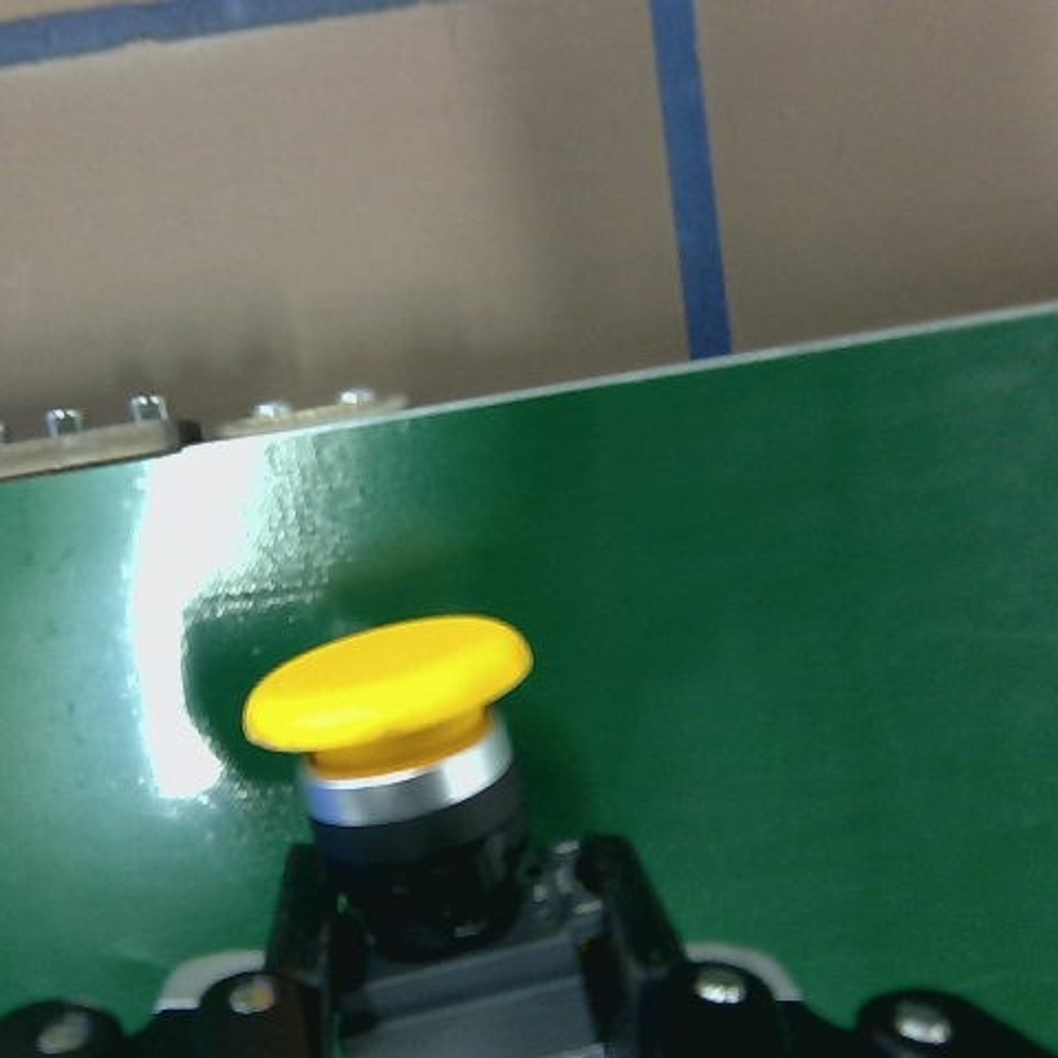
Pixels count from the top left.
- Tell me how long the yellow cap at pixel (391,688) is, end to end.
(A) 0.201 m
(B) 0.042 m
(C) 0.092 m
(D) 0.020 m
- (B)
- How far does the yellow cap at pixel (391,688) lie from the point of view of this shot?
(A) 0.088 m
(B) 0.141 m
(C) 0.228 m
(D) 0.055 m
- (B)
